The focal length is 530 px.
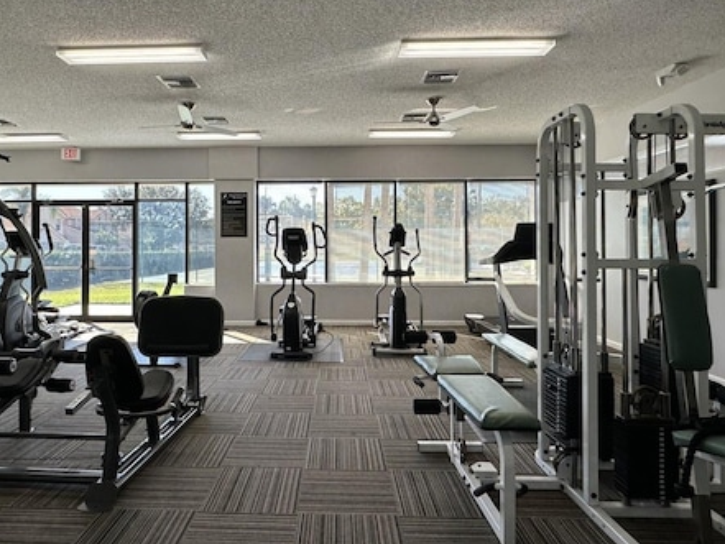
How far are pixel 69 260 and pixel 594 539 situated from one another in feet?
27.4

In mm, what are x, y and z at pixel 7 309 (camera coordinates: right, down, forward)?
(-2376, 254, 3332)

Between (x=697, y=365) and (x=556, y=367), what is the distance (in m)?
0.67

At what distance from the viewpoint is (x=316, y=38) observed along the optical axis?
3.85 m

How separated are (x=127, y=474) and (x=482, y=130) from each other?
6.15m

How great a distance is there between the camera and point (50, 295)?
8.41 m

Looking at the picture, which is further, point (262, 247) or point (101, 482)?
point (262, 247)

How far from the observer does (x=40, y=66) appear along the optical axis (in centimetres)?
420

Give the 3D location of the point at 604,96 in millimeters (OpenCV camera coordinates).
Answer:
(2524, -1867, 5715)

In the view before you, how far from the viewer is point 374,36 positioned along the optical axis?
151 inches

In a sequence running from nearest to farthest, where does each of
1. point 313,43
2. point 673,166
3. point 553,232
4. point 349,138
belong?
point 673,166
point 553,232
point 313,43
point 349,138

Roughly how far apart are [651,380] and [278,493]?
2014 millimetres

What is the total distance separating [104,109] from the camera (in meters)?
5.65

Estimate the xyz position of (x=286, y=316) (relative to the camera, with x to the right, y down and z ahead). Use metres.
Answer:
(-0.89, 0.51, 6.09)

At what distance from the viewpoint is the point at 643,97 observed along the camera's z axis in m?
5.83

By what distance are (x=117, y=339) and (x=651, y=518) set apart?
9.29ft

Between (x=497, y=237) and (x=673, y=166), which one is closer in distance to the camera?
(x=673, y=166)

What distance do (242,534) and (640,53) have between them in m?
4.53

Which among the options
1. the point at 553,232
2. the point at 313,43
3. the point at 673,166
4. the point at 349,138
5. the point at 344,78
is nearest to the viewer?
the point at 673,166

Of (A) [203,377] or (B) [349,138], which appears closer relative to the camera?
(A) [203,377]

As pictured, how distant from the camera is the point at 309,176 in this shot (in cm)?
824

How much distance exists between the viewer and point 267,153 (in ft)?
26.7

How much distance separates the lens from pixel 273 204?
8396 mm
